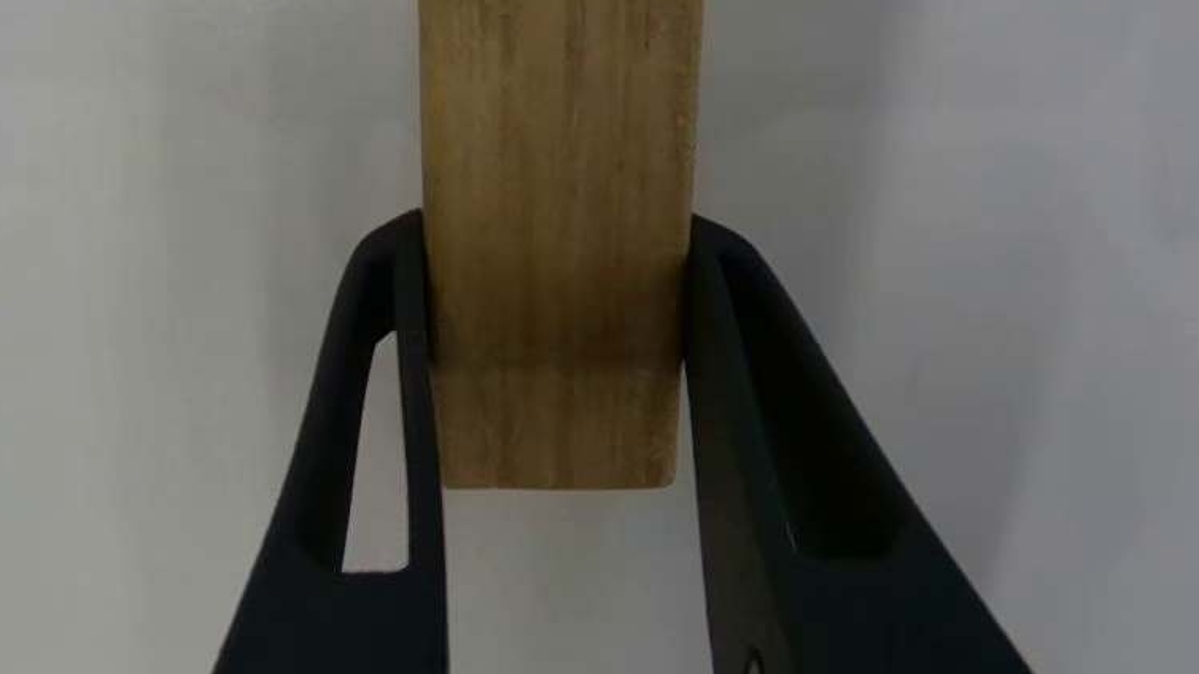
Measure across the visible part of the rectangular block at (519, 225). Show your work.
Real size ≈ 2.7 cm
Edges: (425, 225), (689, 225)
Apparent size = 689 − 425 = 264 px
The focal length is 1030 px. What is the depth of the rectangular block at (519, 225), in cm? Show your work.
Distance from the camera = focal length × real size ÷ apparent size = 1030 × 2.7 ÷ 264 = 10.5 cm
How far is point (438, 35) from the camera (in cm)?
10.0
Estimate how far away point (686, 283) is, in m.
0.109
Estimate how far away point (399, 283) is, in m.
0.106
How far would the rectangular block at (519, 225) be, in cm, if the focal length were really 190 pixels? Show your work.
Distance from the camera = focal length × real size ÷ apparent size = 190 × 2.7 ÷ 264 = 1.9 cm
